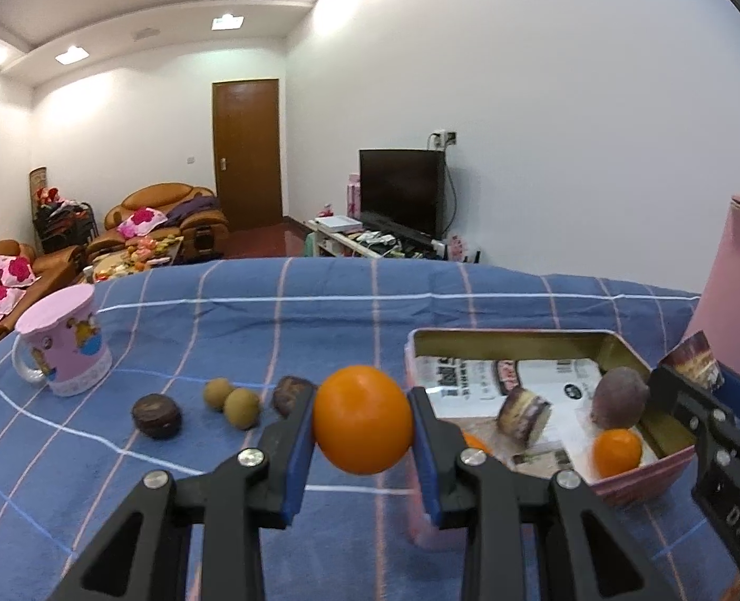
How much farther from the viewer is point column 368, row 197 than point column 263, row 459?
Options: 292.6 cm | 195.1 cm
=> 195.1 cm
whats closer to the camera point column 302, row 281 or point column 230, row 72
Options: point column 230, row 72 | point column 302, row 281
=> point column 302, row 281
Camera distance of point column 337, row 527?
Options: 14.2 cm | 7.7 cm
=> 14.2 cm
What distance separates point column 255, row 264 from the camera?
Options: 61.5 cm | 17.5 cm | 32.8 cm
=> 32.8 cm
Are the camera and point column 395, row 216 separated by more than 70 cm?
Options: No | Yes
=> Yes
